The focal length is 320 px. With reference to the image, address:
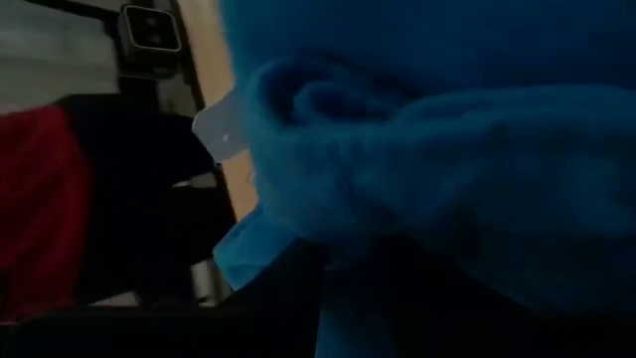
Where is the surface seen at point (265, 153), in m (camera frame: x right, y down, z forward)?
(-0.016, -0.008, 0.098)

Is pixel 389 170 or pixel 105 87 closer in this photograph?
pixel 389 170

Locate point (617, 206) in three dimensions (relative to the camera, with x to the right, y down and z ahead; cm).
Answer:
(7.4, 0.6, 7.9)

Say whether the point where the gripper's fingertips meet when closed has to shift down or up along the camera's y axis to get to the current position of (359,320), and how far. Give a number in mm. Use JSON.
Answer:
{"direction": "down", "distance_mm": 25}

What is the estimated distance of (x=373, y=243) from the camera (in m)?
0.093

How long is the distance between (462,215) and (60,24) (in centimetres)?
237.6

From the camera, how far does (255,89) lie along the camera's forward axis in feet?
0.341

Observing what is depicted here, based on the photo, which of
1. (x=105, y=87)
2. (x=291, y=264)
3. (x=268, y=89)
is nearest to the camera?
(x=291, y=264)

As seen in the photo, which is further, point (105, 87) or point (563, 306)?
point (105, 87)

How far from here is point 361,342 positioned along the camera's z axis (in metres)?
0.102

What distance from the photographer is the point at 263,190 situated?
0.331ft

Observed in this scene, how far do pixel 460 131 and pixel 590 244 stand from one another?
0.047 m

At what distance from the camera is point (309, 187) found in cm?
9.3

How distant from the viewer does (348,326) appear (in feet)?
0.331

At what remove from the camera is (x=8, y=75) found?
153.5 centimetres

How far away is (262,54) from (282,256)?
0.075 meters

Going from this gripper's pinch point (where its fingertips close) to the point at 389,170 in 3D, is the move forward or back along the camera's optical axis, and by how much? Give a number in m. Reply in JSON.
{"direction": "back", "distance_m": 0.023}

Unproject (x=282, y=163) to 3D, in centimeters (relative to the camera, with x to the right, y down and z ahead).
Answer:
(-1.1, -0.5, 9.5)

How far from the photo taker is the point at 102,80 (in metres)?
1.839

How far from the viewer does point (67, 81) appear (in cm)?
170.4

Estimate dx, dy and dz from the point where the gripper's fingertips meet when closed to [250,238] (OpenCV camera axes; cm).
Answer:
(-3.5, 0.2, 0.3)

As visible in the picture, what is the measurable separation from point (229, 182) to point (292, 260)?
23.8 cm

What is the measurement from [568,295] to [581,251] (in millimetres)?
15

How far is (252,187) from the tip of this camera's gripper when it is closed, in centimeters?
18.0

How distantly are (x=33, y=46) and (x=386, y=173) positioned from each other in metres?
2.253

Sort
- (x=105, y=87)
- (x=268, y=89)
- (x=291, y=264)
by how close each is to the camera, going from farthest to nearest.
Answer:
(x=105, y=87) → (x=268, y=89) → (x=291, y=264)
